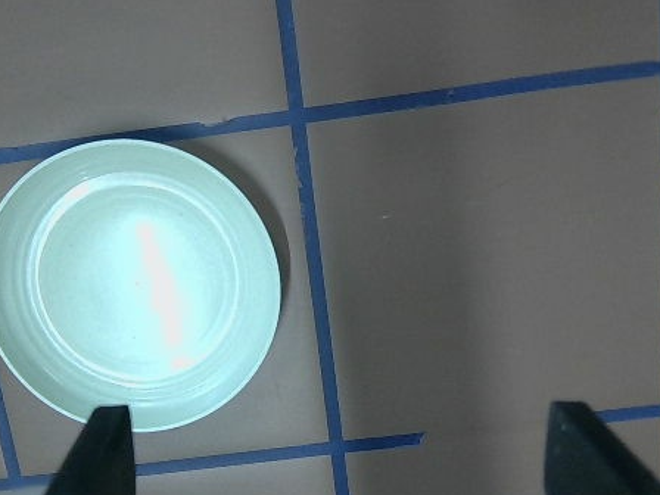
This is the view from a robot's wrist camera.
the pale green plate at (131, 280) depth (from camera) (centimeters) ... 46.1
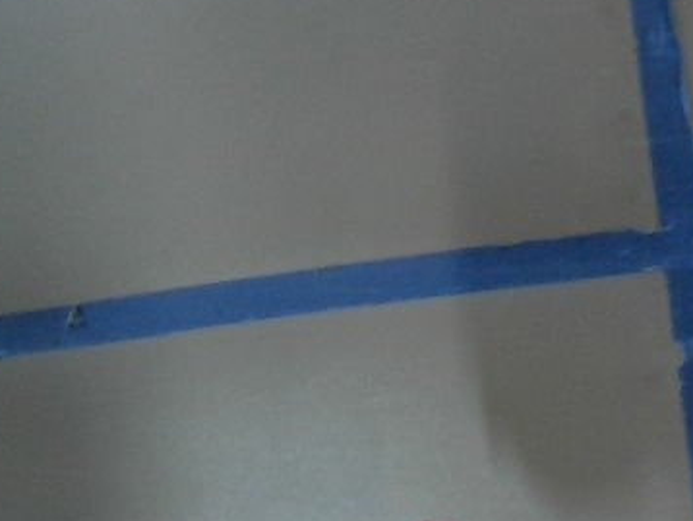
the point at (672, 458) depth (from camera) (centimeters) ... 18.6
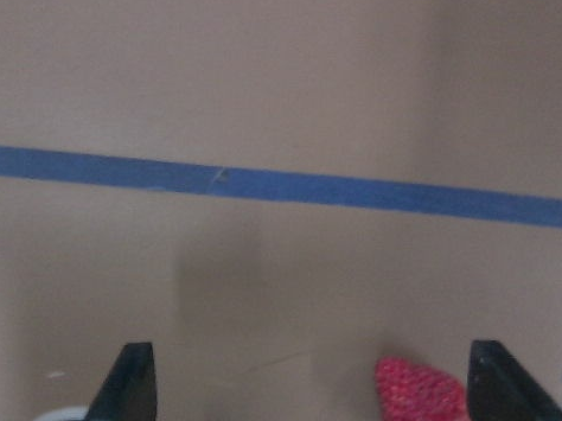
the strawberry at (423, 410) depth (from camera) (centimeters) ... 17.4
